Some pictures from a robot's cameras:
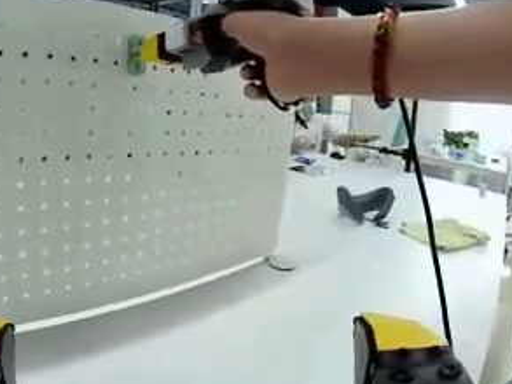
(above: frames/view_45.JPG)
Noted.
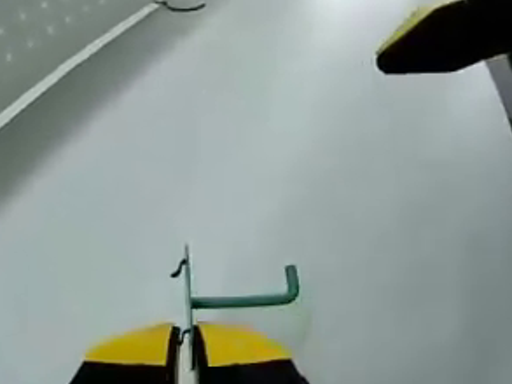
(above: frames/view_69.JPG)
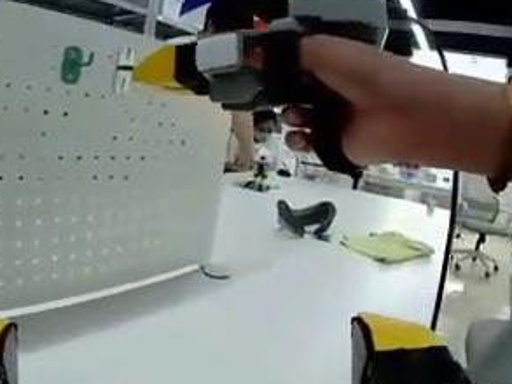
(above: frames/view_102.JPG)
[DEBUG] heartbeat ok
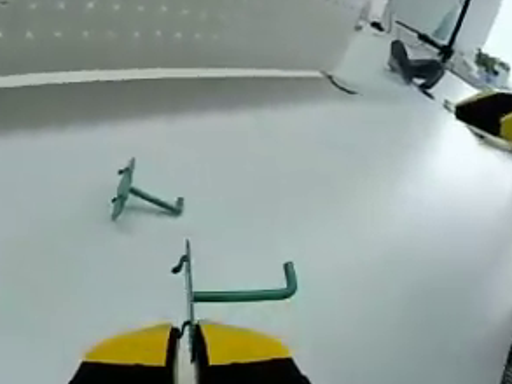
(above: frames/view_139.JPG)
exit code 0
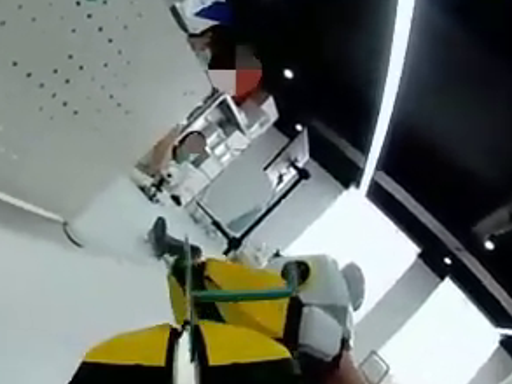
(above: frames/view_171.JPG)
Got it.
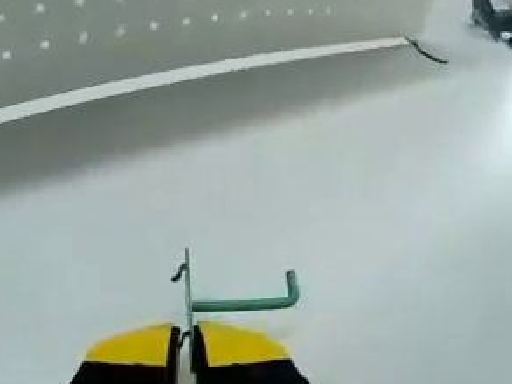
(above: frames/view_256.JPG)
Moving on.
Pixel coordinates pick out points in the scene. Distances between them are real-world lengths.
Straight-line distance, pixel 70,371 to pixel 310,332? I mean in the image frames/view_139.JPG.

Looks like 12 centimeters.

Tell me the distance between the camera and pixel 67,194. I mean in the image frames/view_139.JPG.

That's 20 centimeters.

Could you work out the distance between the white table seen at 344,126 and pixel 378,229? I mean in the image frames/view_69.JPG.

Best guess: 9 centimeters.

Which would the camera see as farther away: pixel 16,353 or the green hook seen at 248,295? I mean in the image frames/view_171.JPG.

I'd go with pixel 16,353.

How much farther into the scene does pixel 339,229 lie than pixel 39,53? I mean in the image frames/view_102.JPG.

by 81 centimeters

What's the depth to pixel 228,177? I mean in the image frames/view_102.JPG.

Approximately 183 centimeters.

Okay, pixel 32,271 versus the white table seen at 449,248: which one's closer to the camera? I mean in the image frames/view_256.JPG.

Pixel 32,271 is in front.

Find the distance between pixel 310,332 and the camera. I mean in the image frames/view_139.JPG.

Roughly 19 centimeters.

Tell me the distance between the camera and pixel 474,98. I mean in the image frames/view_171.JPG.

I'd estimate 273 centimeters.

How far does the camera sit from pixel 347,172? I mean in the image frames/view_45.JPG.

Estimated at 175 centimeters.

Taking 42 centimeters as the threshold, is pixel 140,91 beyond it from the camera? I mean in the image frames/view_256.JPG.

No.

